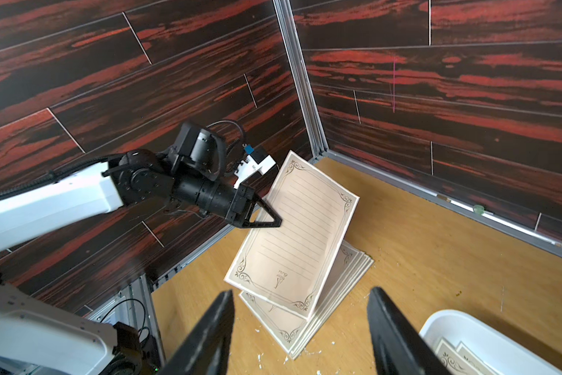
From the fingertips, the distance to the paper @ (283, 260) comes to 38.8 cm.
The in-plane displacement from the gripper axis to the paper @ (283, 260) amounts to 2.2 cm left and 27.4 cm down.
